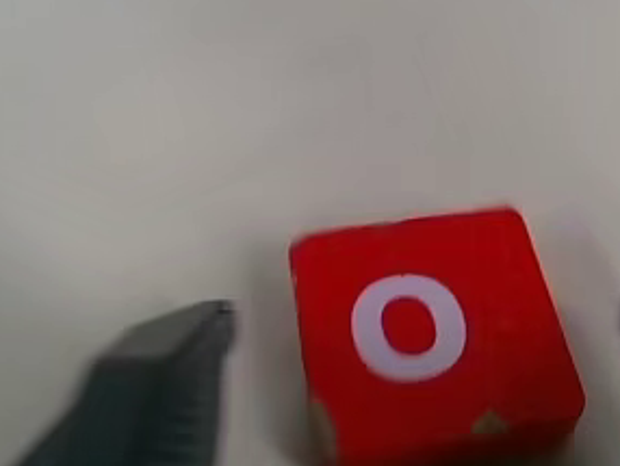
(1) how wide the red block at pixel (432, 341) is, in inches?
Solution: ~1.2 inches
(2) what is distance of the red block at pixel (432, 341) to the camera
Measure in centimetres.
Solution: ~10.4 centimetres
